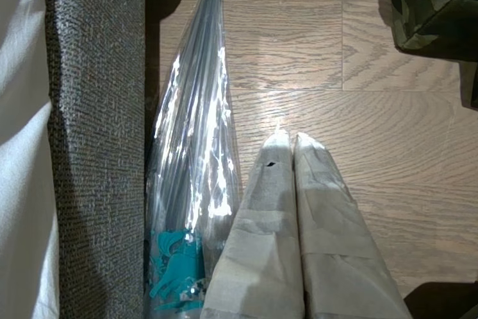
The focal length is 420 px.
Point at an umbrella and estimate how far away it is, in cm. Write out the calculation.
Location: (192, 178)
Edges: (152, 149), (235, 151)
Apparent span = sqrt((235 - 152)**2 + (151 - 149)**2) = 83 px
True span ~ 11.0 cm
Distance = focal length * true span / apparent span = 420 * 11.0 / 83 = 55.7 cm
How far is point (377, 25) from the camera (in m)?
0.593
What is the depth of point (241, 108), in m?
0.595
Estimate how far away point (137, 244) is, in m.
0.446
